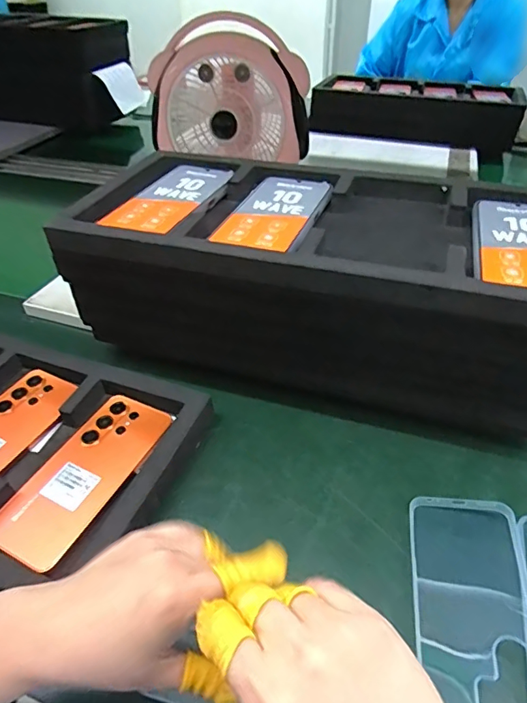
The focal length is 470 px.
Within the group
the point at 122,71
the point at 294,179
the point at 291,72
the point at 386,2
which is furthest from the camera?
the point at 386,2

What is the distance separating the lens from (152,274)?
0.43m

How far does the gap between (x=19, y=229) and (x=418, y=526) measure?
133.0 centimetres

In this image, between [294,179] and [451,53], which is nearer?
[294,179]

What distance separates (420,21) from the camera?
53.64 inches

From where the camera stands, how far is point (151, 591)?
0.24 metres

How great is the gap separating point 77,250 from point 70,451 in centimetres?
18.7

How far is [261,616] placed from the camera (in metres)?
0.20

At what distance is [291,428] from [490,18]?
1394mm

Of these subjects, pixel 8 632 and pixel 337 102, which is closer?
pixel 8 632

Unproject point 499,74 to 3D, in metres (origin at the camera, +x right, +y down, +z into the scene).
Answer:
(0.689, -0.811, 1.372)

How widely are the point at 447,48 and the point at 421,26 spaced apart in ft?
0.36

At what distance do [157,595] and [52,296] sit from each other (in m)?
0.49

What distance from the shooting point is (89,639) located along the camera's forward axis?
234 millimetres

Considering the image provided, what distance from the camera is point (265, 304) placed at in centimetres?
41.8

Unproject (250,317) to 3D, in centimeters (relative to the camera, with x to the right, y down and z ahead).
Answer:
(-1.3, -3.2, 44.1)

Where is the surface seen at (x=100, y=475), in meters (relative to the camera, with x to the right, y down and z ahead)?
(-0.147, 0.112, 0.423)

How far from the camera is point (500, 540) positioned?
1.231ft

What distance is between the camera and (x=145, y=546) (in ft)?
0.89

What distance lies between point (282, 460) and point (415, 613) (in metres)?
0.16

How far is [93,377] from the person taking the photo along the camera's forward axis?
495 millimetres

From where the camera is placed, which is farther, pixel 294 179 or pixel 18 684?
pixel 294 179

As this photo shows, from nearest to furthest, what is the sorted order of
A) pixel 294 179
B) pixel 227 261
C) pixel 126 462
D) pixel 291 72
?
1. pixel 227 261
2. pixel 126 462
3. pixel 294 179
4. pixel 291 72
